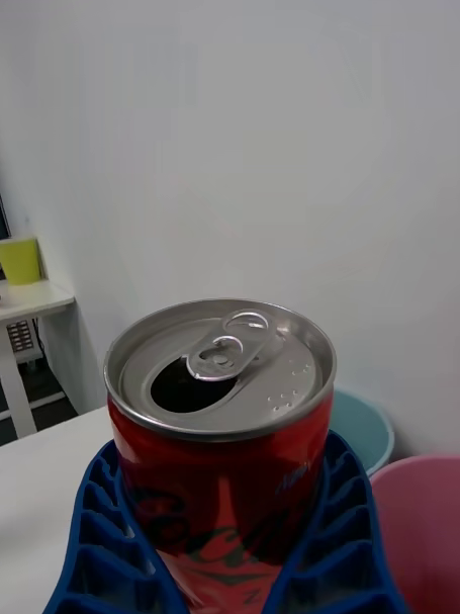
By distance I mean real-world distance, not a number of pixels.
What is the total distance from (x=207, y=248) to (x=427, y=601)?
47.7cm

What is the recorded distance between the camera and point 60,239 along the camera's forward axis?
1346 millimetres

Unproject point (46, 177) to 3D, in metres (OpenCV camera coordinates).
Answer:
(-0.608, -0.428, 1.292)

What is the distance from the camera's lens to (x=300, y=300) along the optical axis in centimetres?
46.5

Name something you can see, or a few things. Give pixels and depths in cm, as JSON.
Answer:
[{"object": "yellow-green cup", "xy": [19, 259], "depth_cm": 185.5}]

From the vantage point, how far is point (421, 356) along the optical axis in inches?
13.85

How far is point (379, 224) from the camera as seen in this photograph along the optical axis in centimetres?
35.5

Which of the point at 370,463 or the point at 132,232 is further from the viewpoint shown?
the point at 132,232

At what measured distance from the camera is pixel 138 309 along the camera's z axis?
3.051 ft

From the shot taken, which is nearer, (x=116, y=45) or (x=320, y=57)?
(x=320, y=57)

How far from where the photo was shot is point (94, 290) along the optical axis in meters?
1.19

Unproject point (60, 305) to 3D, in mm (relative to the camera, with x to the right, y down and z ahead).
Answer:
(-669, -4, 1549)

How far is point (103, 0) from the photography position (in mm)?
681

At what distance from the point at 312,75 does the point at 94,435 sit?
75.6 cm

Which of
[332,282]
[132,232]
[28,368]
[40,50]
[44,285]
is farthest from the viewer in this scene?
[28,368]

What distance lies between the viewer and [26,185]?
1538 mm

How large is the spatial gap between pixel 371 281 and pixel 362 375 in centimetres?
10.3

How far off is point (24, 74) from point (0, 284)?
1.12 meters
